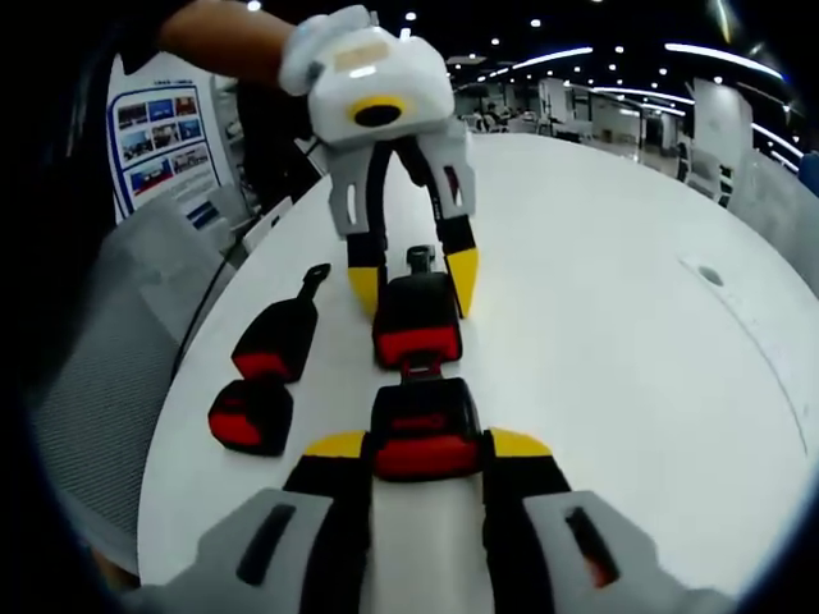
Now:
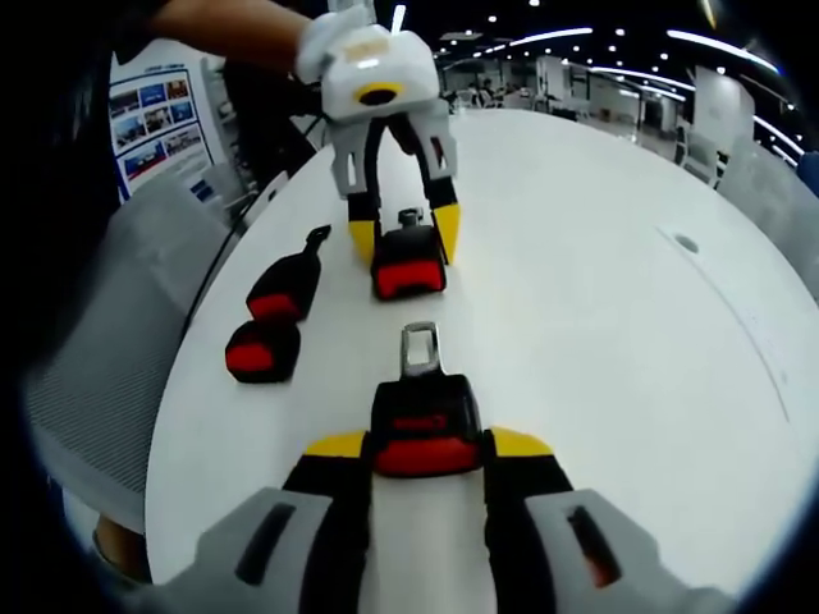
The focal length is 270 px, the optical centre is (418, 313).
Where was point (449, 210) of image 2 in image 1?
[465, 256]
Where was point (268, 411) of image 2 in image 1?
[258, 484]
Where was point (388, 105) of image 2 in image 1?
[392, 126]
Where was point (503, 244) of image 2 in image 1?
[524, 291]
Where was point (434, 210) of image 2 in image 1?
[447, 255]
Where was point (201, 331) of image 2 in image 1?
[190, 376]
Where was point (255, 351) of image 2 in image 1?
[240, 422]
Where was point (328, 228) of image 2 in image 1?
[327, 267]
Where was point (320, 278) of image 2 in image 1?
[317, 328]
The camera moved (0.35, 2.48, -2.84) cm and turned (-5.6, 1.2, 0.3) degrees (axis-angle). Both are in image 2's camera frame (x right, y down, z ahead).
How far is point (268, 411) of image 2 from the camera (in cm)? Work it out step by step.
In image 1: (258, 484)
Lens distortion: too large to triangulate
Depth by eye ~ 14.9 cm
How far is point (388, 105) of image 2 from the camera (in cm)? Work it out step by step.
In image 1: (392, 126)
Lens distortion: too large to triangulate
Depth by eye ~ 13.5 cm
